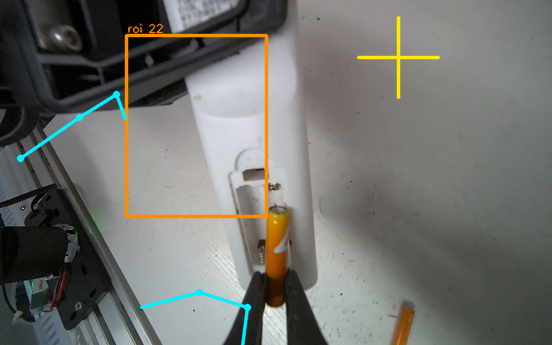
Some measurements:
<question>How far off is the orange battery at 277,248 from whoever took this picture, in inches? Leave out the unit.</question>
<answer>3.3</answer>
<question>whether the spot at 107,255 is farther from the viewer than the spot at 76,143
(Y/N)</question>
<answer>N</answer>
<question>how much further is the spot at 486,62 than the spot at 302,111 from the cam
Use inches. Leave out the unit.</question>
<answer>5.8</answer>
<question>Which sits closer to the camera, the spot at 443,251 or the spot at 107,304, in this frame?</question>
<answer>spot at 443,251</answer>
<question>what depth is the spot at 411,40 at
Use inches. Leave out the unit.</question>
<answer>10.0</answer>
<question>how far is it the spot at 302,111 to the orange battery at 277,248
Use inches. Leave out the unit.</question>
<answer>2.2</answer>
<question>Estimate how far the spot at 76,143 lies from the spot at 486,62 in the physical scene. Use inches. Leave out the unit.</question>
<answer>24.4</answer>
